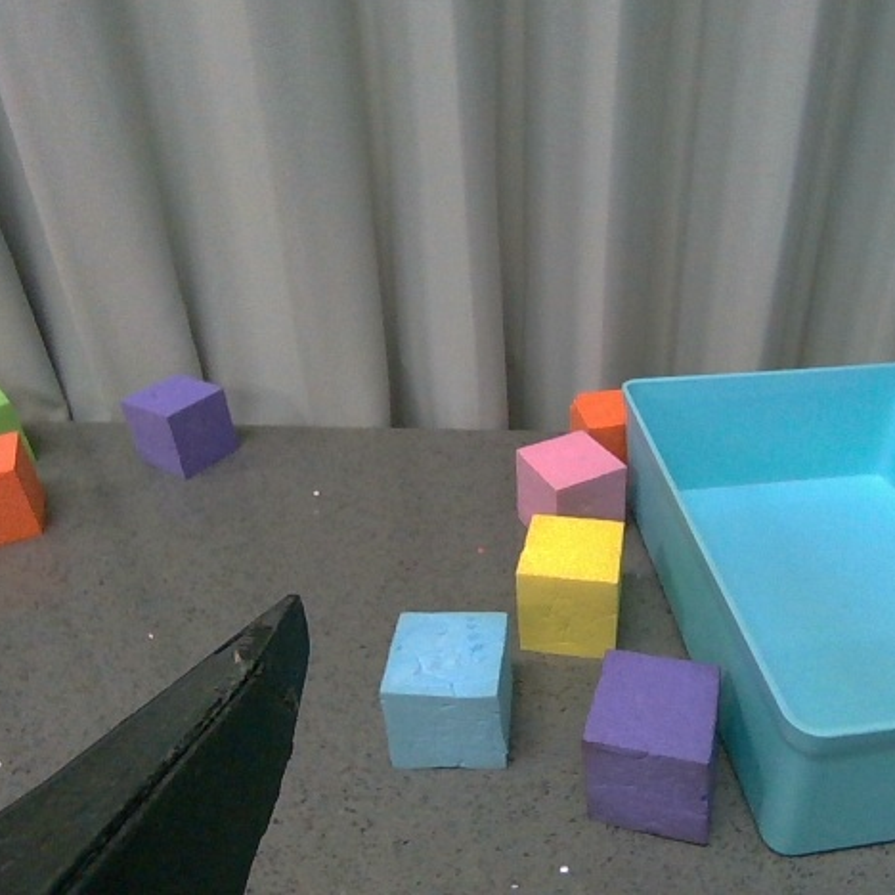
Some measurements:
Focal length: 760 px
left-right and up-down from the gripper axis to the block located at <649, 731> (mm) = right 40, then down 217
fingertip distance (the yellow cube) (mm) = 340
